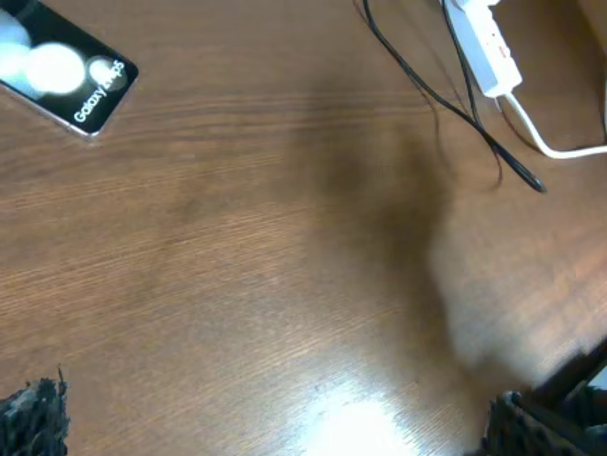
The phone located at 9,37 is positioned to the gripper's left.
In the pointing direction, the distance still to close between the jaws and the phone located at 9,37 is 25.0 cm.
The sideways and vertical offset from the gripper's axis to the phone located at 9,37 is 17.8 cm to the left and 7.0 cm up.
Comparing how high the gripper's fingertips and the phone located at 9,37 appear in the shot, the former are lower.
